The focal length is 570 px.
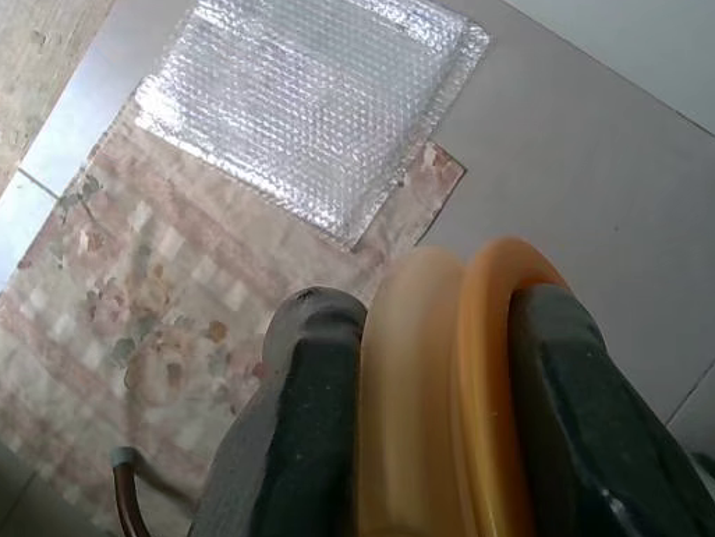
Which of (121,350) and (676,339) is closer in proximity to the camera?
(676,339)

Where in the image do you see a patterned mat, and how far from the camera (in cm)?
(123, 329), 73.5 cm

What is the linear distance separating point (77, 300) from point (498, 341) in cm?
77.0

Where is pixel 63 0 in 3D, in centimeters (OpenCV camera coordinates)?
(-40.1, -36.5, 80.5)

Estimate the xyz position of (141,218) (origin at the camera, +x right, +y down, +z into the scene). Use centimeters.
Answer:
(-26.9, -6.2, 72.5)

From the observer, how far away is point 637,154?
0.617 meters

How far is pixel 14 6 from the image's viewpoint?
824mm

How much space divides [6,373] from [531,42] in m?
0.781

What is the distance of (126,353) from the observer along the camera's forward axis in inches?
28.96

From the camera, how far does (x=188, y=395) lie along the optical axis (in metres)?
0.722

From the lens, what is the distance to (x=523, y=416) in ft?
0.225

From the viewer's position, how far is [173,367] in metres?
0.725

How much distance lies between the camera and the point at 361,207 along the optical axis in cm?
66.8

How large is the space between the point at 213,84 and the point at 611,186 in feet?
1.583

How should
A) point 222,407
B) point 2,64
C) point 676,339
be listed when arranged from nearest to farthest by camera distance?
point 676,339
point 222,407
point 2,64

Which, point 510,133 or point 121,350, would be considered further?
point 121,350

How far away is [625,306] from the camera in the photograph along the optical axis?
0.626 meters

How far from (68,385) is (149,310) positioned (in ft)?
0.504
